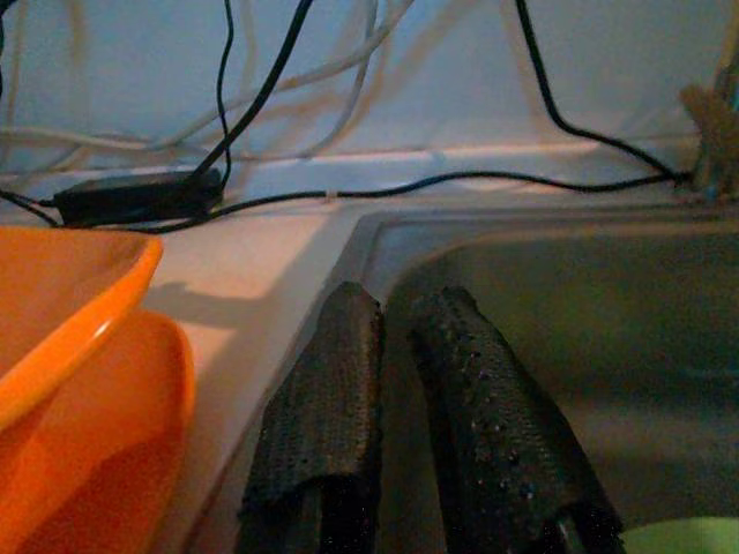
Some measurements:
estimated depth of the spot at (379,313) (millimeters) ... 92
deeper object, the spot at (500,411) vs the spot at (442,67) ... spot at (442,67)
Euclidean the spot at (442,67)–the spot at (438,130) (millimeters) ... 49
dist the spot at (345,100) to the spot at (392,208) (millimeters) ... 98
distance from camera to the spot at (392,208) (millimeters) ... 367
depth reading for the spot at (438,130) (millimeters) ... 384
